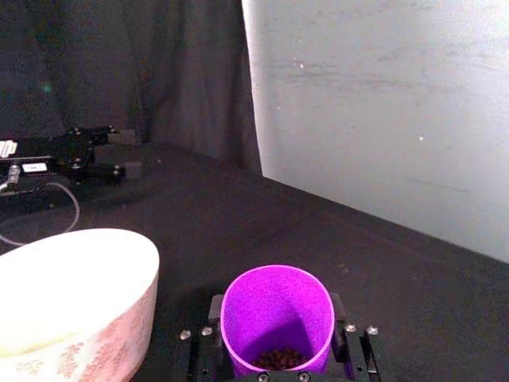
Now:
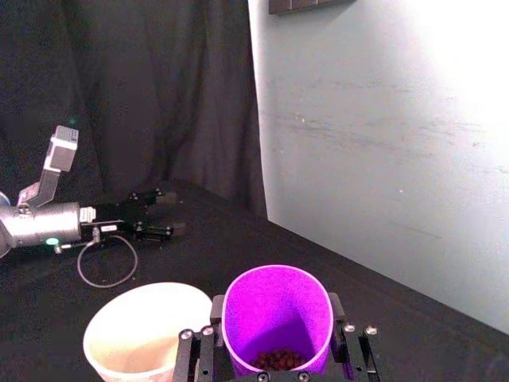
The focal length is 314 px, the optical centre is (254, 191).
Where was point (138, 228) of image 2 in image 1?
[74, 166]
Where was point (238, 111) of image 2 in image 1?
[227, 60]
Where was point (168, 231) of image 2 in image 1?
[116, 171]
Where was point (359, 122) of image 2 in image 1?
[368, 59]
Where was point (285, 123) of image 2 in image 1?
[282, 73]
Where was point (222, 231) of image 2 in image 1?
[201, 186]
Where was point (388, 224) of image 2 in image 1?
[405, 181]
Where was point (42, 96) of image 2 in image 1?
out of view
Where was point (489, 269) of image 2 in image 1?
out of view
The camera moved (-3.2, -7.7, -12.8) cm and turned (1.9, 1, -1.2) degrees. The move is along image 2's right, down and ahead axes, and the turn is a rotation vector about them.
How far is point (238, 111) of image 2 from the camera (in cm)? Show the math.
Same point in image 1: (227, 60)
Lens distortion: small
Corrected for the turn = (227, 60) rotated by (-1.9, -1, 1.2) degrees = (224, 71)
Shift in y = 71 - 111 = -40 px
Pixels from centre = 71 - 191 = -120 px
Depth = (focal length · move down - pixels from centre · move ahead) / shift = (314 · (-7.7) - (-120) · (-12.8)) / (-40) = (-2417.8 - 1536) / (-40) = -3953.8 / (-40) = 98.8 cm
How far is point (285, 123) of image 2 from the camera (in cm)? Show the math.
Same point in image 1: (282, 73)
Lens distortion: small
Corrected for the turn = (282, 73) rotated by (-1.9, -1, 1.2) degrees = (279, 85)
Shift in y = 85 - 123 = -38 px
Pixels from centre = 85 - 191 = -106 px
Depth = (focal length · move down - pixels from centre · move ahead) / shift = (314 · (-7.7) - (-106) · (-12.8)) / (-38) = (-2417.8 - 1356.8) / (-38) = -3774.6 / (-38) = 99.3 cm
